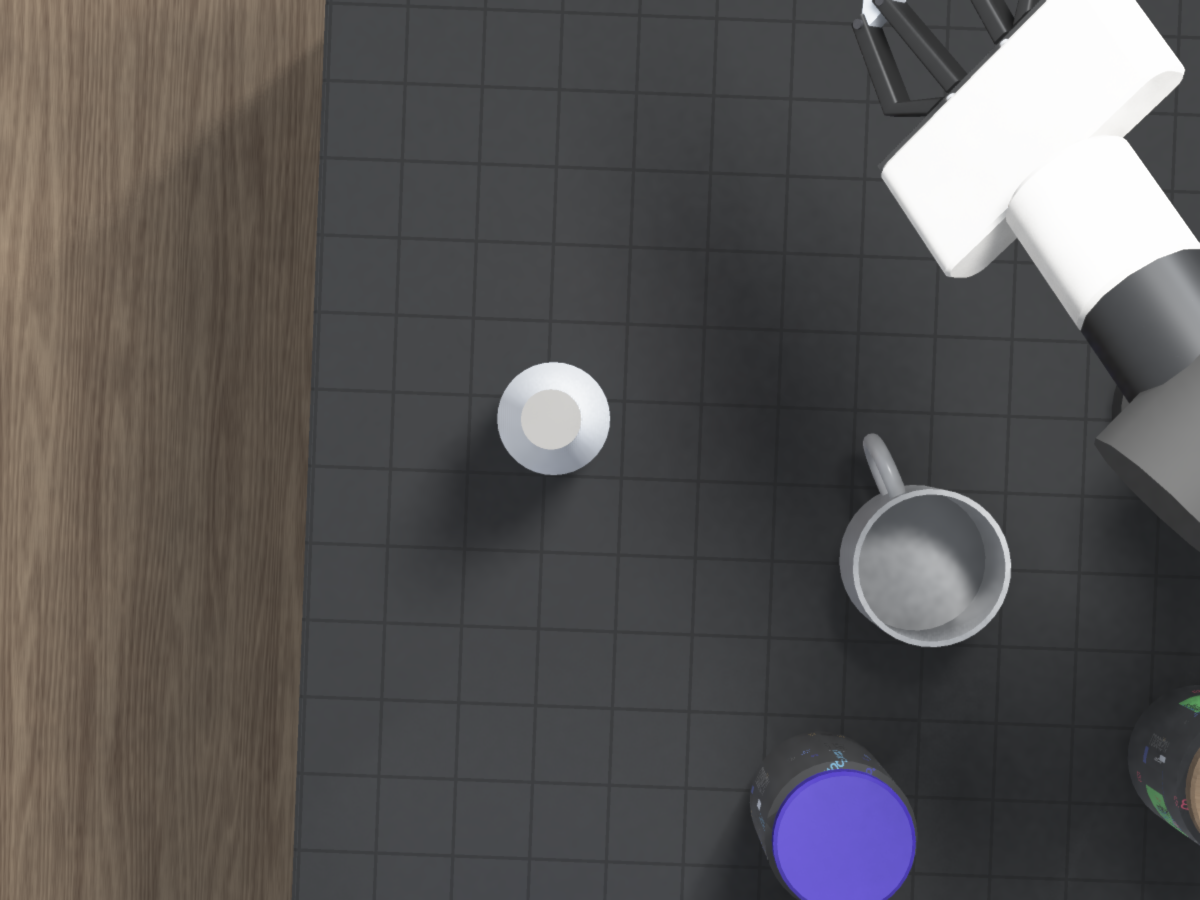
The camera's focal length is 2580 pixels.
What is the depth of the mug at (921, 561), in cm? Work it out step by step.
True size ≈ 9.7 cm
Opposite edges: (854, 515), (996, 612)
Apparent size = √((996 - 854)² + (612 - 515)²) = 172 px
Depth = focal length × true size / apparent size = 2580 × 9.7 / 172 = 145.5 cm
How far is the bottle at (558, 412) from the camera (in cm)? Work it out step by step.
True size ≈ 5.9 cm
Opposite edges: (514, 458), (592, 379)
Apparent size = √((592 - 514)² + (458 - 379)²) = 111 px
Depth = focal length × true size / apparent size = 2580 × 5.9 / 111 = 137.1 cm
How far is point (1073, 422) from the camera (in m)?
1.516
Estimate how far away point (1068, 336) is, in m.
1.515
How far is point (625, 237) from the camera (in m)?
1.513
